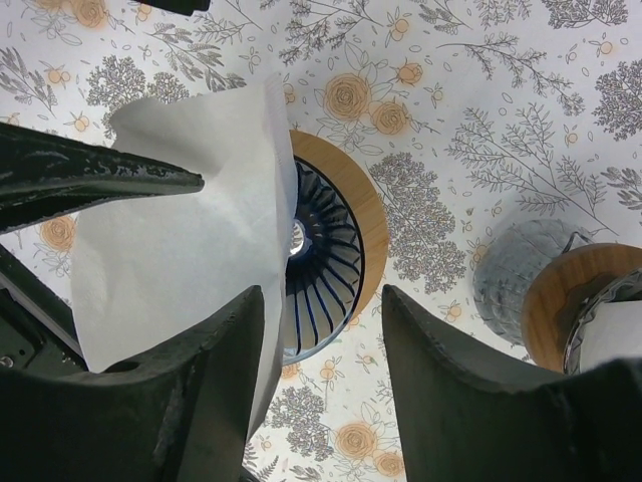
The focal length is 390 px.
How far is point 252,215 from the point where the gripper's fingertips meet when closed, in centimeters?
4.1

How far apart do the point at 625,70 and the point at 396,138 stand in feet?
0.618

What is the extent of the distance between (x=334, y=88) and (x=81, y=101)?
233 millimetres

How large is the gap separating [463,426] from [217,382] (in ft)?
0.167

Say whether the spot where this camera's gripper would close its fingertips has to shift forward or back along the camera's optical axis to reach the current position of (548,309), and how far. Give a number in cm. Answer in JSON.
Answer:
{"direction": "forward", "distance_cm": 9.6}

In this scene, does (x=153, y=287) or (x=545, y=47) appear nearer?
(x=153, y=287)

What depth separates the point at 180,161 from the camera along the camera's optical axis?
136 mm

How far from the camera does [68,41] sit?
0.349 m

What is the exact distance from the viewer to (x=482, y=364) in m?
0.075

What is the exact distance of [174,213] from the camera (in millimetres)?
150

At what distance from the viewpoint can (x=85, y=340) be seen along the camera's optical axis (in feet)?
0.524

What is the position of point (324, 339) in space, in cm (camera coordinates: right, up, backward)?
(0.0, -4.1, -16.9)

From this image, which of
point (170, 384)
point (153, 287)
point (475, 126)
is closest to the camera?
point (170, 384)

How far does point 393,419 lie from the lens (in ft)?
1.258

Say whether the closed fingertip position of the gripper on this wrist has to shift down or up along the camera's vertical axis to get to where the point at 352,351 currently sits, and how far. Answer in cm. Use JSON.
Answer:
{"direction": "down", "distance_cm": 8.2}

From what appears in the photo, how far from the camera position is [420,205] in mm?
346

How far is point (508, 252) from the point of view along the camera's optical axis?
0.316 metres

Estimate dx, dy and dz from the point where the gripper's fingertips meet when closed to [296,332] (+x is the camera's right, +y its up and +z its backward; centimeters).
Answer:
(-1.1, -2.1, -3.1)

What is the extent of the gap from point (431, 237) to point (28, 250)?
393mm

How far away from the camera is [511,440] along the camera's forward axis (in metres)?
0.052

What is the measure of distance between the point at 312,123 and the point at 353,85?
0.153 feet

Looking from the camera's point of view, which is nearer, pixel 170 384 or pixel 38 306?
pixel 170 384

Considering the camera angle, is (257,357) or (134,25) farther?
(134,25)

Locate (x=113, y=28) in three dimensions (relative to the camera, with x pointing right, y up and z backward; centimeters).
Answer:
(-18.7, 19.1, -34.3)

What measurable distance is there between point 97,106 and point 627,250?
0.431 meters

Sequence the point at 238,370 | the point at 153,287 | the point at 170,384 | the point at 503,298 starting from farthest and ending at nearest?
the point at 503,298
the point at 153,287
the point at 238,370
the point at 170,384

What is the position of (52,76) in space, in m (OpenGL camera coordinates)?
(-0.249, 0.154, -0.355)
